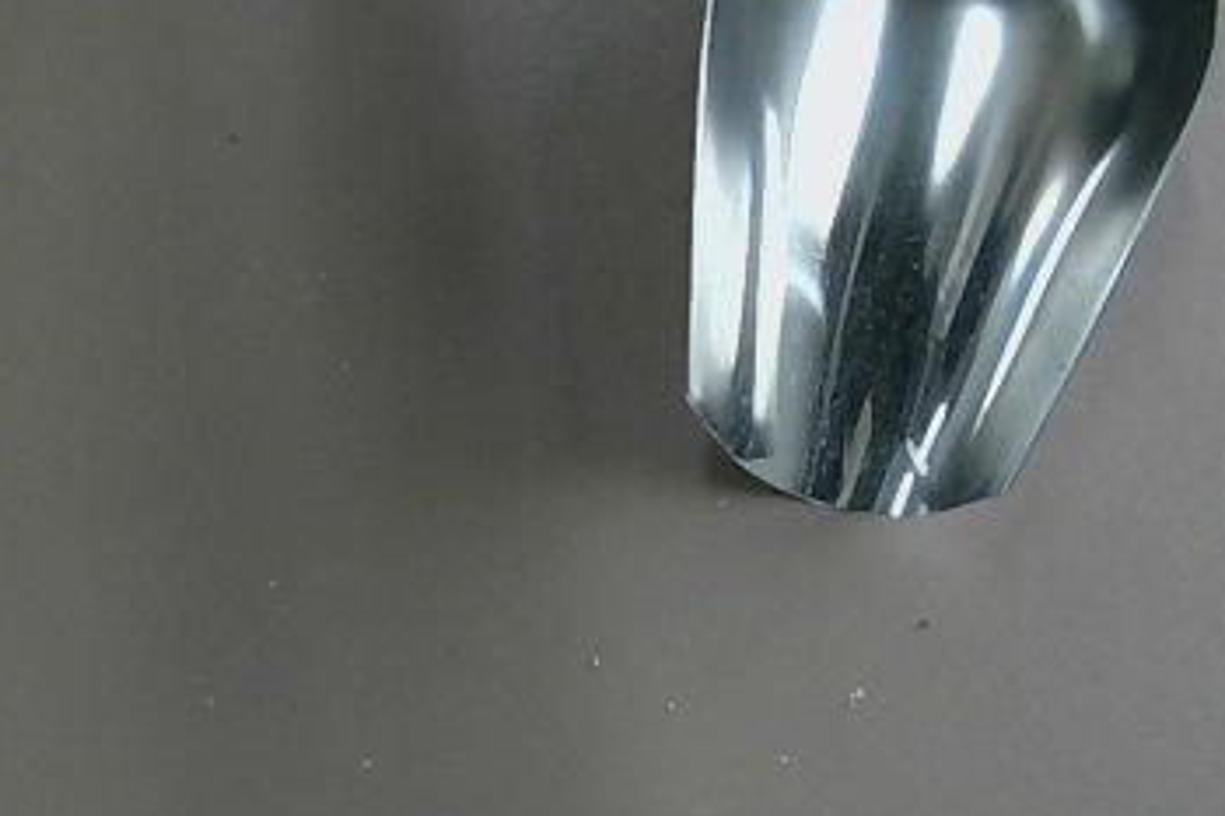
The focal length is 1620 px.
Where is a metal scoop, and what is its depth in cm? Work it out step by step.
Position in the image: (960, 8)
Opposite edges: (700, 68), (1184, 122)
Span in pixels = sqrt((1184 - 700)^2 + (122 - 68)^2) = 487 px
Real span: about 9.4 cm
Depth = focal length * real span / span in pixels = 1620 * 9.4 / 487 = 31.3 cm
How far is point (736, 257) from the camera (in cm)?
31.8
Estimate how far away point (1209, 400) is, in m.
0.34
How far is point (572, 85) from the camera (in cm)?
34.9
